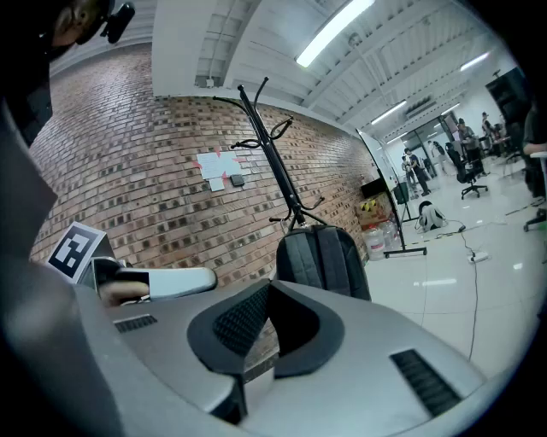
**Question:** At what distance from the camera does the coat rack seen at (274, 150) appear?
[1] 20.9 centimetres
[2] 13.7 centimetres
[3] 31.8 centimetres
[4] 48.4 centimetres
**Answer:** 4

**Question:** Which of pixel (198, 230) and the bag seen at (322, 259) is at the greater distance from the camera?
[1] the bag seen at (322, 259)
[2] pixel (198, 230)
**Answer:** 2

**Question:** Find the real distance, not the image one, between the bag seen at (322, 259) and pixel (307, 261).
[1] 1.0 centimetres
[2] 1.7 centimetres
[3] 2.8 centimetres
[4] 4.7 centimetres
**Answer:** 4

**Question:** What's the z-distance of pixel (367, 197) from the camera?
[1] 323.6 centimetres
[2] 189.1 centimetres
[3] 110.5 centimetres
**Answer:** 2

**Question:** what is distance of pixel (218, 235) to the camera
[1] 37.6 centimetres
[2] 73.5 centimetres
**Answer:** 2

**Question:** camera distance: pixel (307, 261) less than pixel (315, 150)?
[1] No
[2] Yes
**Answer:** 2

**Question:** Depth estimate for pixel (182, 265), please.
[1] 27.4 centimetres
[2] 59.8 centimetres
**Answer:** 2

